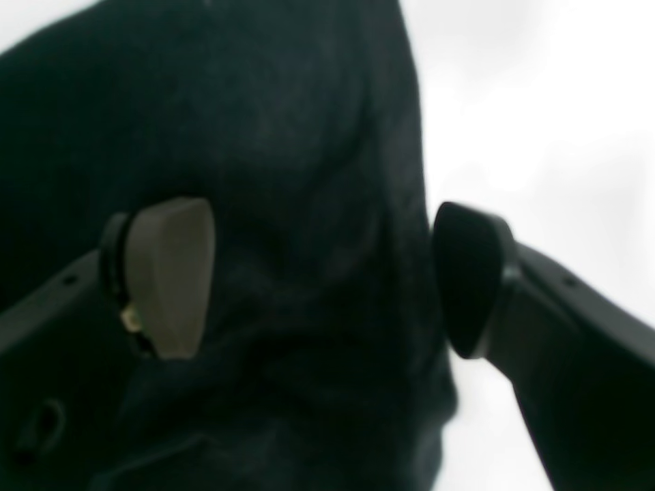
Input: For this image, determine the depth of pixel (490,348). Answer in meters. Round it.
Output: 0.08 m
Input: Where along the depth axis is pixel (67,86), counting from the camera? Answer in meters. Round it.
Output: 0.10 m
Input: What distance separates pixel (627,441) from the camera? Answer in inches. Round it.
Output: 2 in
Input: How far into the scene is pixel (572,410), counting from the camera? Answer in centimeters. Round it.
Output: 6 cm
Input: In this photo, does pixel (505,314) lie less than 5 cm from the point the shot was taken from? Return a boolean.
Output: False
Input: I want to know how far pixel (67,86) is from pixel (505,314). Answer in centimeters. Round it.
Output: 13 cm
